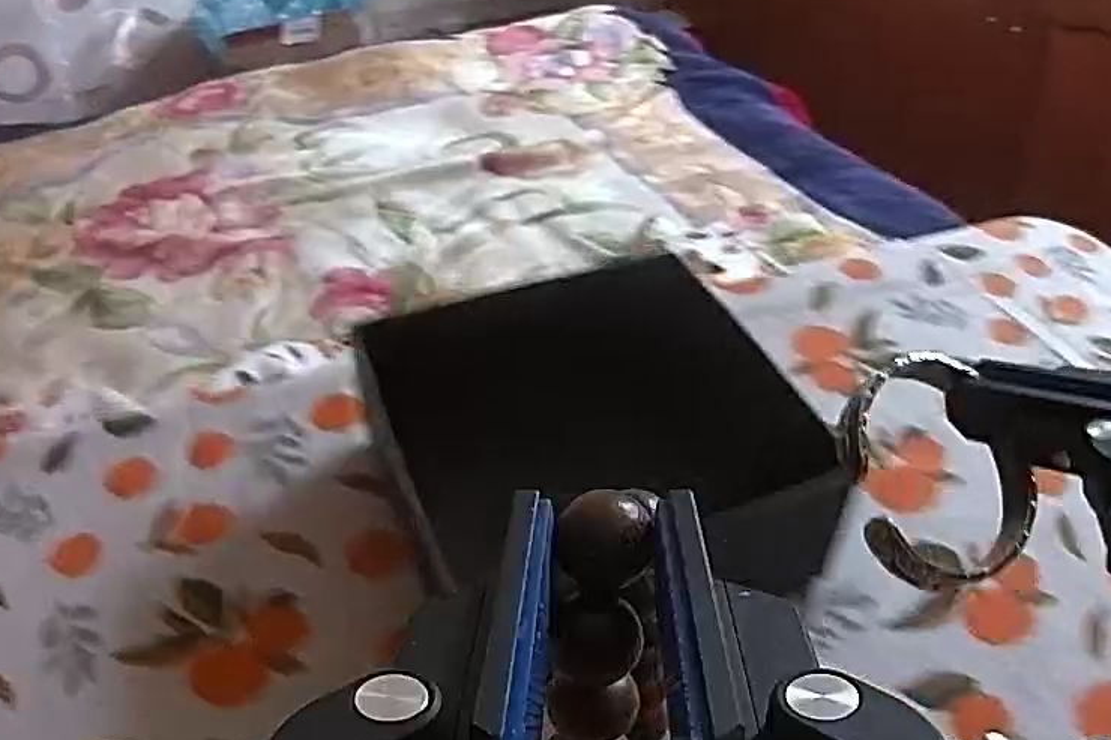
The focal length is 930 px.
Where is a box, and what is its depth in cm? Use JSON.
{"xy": [619, 377], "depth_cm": 36.2}
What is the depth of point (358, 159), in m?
1.16
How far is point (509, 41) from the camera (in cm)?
146.4
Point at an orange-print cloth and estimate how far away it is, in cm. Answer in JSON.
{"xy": [168, 580], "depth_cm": 28.2}
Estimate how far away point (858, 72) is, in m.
1.79
